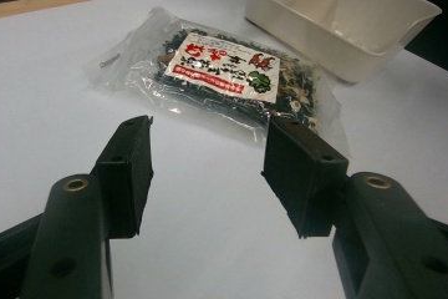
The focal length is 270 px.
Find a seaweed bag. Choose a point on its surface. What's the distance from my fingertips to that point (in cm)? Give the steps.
Where the fingertips would meet: at (203, 137), depth ≈ 10.8 cm
Seaweed bag: at (194, 66), depth ≈ 30.0 cm
Forward = object depth - fingertip depth = 30.0 - 10.8 = 19.2 cm
Right of the fingertips ≈ -0.1 cm
Down from the fingertips ≈ -8.8 cm
Total distance = √(forward² + right² + down²) = √(19.2² + (-0.1)² + (-8.8)²) = 21.1 cm
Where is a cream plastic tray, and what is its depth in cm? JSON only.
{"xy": [354, 46], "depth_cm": 33.5}
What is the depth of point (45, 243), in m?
0.055
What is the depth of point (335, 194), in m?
0.080
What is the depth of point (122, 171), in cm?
7.8
